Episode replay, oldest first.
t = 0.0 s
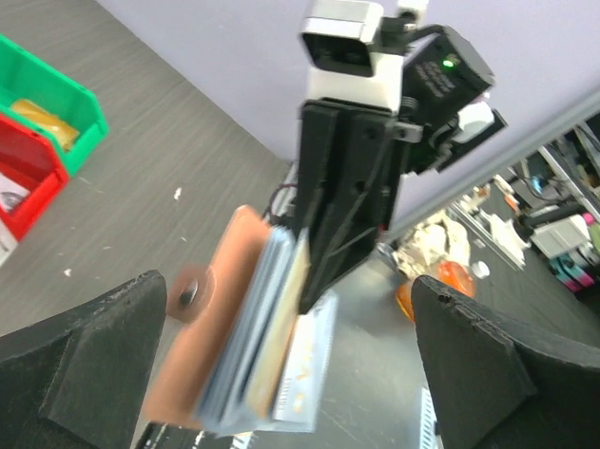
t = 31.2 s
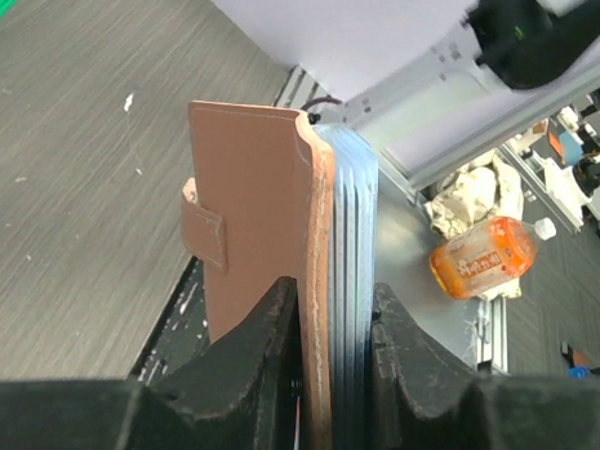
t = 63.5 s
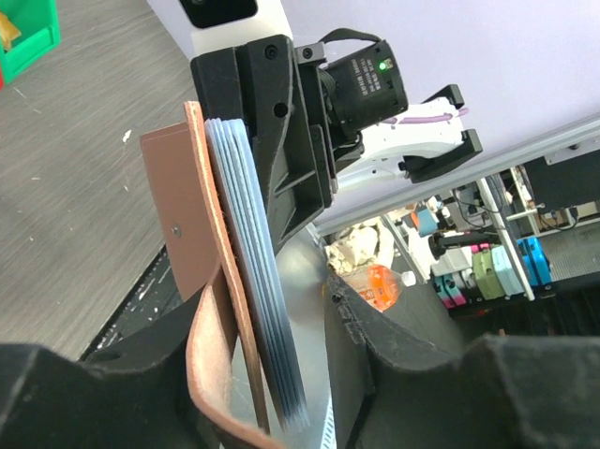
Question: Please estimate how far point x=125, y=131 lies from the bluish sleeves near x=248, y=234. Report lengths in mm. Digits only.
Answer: 577

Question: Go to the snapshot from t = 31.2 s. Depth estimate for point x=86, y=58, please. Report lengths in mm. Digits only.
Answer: 635

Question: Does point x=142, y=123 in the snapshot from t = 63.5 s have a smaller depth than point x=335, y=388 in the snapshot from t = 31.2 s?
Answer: No.

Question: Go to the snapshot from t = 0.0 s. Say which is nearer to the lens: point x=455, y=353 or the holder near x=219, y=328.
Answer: point x=455, y=353

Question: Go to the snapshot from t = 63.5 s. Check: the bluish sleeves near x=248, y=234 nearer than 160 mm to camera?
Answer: Yes.

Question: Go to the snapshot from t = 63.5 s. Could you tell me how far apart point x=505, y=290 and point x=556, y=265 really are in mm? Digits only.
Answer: 623

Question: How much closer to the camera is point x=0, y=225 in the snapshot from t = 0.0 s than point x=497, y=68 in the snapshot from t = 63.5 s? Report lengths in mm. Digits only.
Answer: 288

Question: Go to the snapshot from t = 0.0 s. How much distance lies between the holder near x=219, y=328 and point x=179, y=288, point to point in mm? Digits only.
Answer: 27

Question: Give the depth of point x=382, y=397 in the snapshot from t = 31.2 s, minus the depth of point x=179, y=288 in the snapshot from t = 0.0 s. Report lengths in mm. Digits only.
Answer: -123

